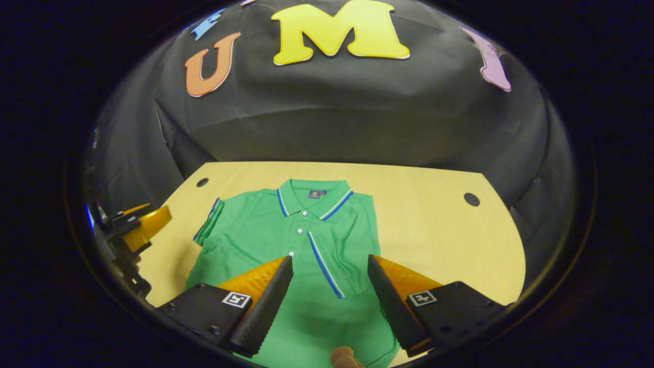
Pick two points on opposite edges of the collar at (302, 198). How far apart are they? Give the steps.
True span ≈ 15.5 cm
Opposite edges: (278, 198), (345, 200)
Apparent span = √((345 − 278)² + (200 − 198)²) = 67 px
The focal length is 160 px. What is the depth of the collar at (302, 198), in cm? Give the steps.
Depth = focal length × true span / apparent span = 160 × 15.5 / 67 = 37.0 cm
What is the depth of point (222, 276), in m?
0.21
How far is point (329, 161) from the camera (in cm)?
51.4
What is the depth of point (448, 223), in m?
0.28
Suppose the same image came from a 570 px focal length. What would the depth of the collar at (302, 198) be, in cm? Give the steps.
Depth = focal length × true span / apparent span = 570 × 15.5 / 67 = 131.9 cm
